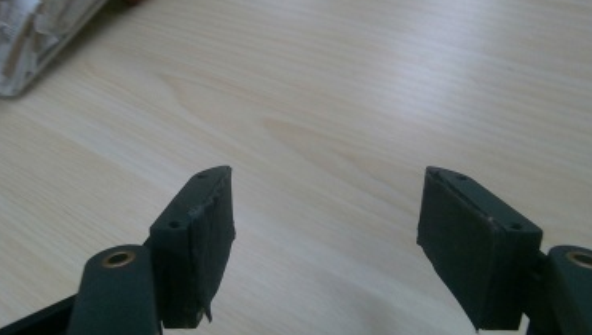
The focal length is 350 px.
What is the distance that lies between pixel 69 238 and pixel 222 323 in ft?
0.279

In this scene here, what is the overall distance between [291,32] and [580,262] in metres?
0.236

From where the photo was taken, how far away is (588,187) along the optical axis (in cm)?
17.2

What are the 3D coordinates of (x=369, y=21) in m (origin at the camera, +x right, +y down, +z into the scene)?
(0.057, -0.113, 0.267)

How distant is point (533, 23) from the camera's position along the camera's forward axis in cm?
26.2

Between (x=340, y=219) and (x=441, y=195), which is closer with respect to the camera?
(x=441, y=195)

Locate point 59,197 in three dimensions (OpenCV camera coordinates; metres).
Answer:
(-0.120, 0.015, 0.174)

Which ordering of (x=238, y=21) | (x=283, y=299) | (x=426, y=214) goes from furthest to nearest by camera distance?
(x=238, y=21) → (x=283, y=299) → (x=426, y=214)

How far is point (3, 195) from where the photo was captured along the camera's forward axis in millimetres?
176

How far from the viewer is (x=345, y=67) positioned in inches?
9.16

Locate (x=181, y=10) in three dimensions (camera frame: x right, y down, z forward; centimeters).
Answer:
(-9.4, -12.9, 28.2)

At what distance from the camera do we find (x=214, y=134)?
0.198 metres

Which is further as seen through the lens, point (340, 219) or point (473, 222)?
point (340, 219)

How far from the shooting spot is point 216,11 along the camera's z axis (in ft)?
0.920

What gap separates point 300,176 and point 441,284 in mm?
81

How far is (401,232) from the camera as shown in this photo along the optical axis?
0.160m

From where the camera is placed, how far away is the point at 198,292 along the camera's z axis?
7.2cm

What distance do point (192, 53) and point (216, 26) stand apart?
37 millimetres

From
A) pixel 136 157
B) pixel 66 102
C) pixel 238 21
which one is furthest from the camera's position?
pixel 238 21

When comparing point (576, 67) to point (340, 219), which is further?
point (576, 67)

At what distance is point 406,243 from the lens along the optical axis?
6.15 inches

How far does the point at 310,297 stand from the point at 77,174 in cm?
13.8
